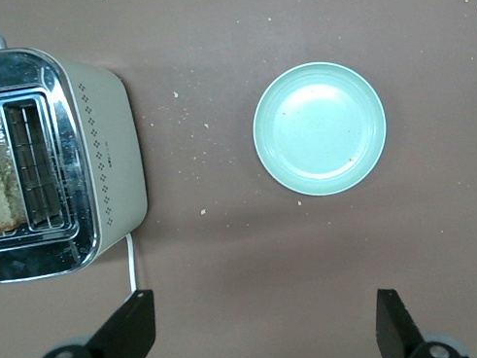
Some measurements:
1. Moving the blue plate at (319, 122) away from the photo's centre by pulling: which side is the puller on, left or right?
Right.
2. Which vertical edge of the frame is the closest one to the blue plate at (319, 122), right or left?
Right.
